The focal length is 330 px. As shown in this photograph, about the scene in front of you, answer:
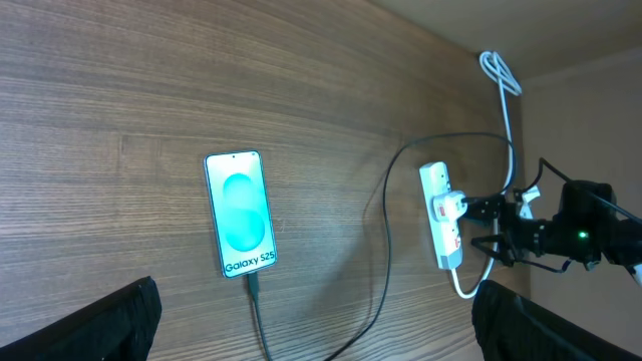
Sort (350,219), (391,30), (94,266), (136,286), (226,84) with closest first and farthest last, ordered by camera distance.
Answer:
(136,286) < (94,266) < (226,84) < (350,219) < (391,30)

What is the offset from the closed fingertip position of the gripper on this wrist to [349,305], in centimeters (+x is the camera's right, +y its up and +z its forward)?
(4.2, -15.1, 38.8)

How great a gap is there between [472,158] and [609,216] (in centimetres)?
28.1

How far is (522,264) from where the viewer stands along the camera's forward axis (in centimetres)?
83.3

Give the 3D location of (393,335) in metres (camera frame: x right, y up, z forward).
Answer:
(0.119, -0.255, 0.536)

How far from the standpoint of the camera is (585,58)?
0.763 metres

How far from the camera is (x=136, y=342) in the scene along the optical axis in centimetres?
8.4

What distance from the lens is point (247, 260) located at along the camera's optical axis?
1.267 feet

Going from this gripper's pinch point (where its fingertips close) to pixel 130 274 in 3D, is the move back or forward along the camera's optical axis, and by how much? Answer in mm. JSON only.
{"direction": "forward", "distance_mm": 226}

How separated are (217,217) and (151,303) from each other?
11.32 inches

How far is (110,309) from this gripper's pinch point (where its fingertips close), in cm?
5.2

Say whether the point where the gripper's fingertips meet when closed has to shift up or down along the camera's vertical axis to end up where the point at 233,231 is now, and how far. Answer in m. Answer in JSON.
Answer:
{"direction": "down", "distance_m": 0.024}

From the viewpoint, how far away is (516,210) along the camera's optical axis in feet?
1.849

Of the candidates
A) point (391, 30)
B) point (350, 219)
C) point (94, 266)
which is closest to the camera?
point (94, 266)

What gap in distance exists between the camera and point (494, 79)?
792 millimetres

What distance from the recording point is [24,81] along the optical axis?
0.931ft

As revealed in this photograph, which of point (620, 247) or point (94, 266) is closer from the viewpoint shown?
point (94, 266)

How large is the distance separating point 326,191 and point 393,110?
207mm

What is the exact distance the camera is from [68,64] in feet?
0.993

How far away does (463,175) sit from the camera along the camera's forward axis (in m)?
0.690

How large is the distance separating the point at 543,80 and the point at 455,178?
0.433 meters

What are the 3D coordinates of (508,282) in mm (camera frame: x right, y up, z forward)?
(449, -243, 778)

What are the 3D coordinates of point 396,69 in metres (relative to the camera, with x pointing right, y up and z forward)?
(0.134, 0.200, 0.582)

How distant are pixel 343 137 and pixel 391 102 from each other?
135 mm

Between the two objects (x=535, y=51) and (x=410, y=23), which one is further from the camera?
(x=535, y=51)

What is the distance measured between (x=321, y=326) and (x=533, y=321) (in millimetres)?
420
